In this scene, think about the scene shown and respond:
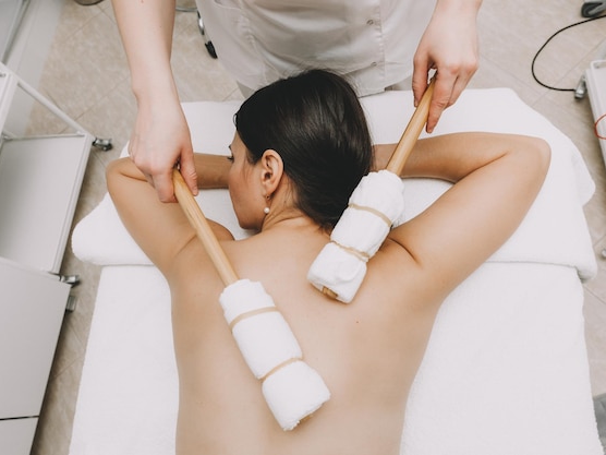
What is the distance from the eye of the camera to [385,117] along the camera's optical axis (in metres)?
1.10

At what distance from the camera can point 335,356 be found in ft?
2.22

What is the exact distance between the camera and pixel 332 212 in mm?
813

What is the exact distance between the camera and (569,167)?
3.30 feet

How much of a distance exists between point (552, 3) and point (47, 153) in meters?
2.03

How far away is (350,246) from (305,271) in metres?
0.10

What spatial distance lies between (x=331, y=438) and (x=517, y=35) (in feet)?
5.57

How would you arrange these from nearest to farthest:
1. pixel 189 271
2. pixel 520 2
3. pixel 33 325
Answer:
pixel 189 271 → pixel 33 325 → pixel 520 2

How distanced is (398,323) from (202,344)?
31cm

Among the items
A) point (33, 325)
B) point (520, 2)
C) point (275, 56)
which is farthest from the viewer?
point (520, 2)

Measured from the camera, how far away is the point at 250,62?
1009 millimetres

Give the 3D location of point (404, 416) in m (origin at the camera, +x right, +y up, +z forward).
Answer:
(0.19, -0.35, 0.85)

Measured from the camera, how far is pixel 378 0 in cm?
81

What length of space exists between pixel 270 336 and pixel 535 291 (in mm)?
578

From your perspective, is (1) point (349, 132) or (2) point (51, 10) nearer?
(1) point (349, 132)

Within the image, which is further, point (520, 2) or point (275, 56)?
point (520, 2)

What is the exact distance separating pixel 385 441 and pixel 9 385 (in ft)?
3.74

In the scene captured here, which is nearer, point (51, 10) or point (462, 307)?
point (462, 307)

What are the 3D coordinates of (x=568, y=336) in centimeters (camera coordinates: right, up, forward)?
(50, -21, 88)

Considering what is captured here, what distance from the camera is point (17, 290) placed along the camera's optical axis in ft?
4.42

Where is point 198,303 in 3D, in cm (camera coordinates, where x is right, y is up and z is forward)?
(-17, -13, 77)

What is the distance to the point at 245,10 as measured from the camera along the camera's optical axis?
0.85 metres

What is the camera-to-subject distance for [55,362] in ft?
5.11
